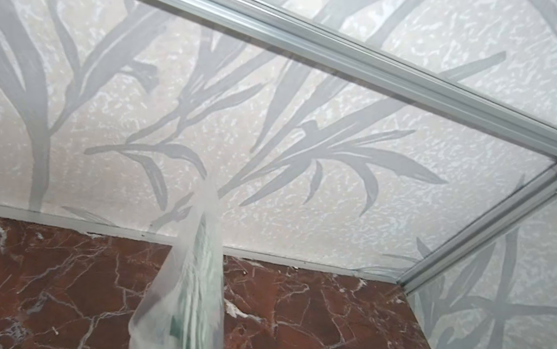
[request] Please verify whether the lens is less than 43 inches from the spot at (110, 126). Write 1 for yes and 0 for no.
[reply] 1
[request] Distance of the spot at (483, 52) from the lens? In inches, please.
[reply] 21.9
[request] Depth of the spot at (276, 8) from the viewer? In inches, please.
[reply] 16.5
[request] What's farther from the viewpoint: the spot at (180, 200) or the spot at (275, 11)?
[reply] spot at (180, 200)
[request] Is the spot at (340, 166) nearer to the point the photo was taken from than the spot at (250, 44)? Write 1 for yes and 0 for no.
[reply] 0
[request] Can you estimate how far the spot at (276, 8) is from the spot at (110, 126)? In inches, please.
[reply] 10.0
